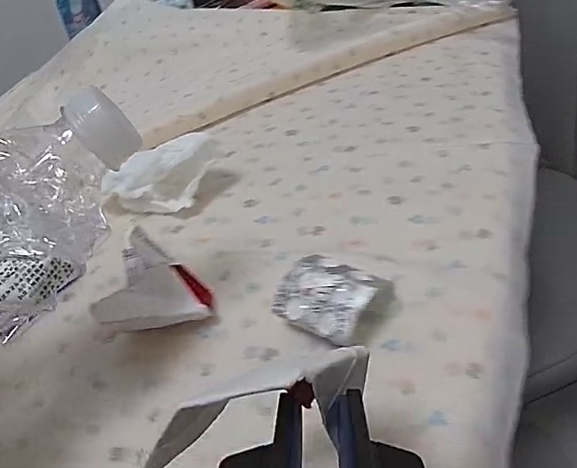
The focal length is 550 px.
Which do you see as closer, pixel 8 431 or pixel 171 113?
pixel 8 431

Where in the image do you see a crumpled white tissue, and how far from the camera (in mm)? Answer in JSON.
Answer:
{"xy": [159, 170], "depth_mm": 336}

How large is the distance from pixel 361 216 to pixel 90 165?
0.161 meters

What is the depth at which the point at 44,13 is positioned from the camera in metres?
1.268

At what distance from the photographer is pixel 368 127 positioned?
0.384 m

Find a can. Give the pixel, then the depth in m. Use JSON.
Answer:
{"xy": [75, 4], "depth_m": 0.762}

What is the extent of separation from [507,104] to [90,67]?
47.3 cm

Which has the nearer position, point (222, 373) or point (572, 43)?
point (222, 373)

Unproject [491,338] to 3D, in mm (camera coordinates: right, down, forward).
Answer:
(88, 45, 222)

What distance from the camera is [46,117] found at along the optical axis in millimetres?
576

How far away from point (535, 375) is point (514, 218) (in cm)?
32.3

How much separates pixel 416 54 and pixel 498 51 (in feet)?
0.260

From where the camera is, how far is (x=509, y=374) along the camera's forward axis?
21.6cm

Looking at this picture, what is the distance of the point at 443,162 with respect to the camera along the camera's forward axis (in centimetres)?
32.8

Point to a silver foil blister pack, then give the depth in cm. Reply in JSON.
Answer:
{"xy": [332, 296], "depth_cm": 22.5}

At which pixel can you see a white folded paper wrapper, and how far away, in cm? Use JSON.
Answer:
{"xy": [198, 418], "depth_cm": 14.9}

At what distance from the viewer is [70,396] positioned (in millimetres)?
246

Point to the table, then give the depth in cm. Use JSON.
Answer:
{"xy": [404, 153], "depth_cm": 34.4}

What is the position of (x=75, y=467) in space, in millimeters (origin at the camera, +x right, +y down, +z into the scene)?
(-95, 101, 212)

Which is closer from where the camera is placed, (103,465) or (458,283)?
(103,465)

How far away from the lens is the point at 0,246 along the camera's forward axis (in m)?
0.174

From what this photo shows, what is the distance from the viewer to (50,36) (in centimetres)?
130.8
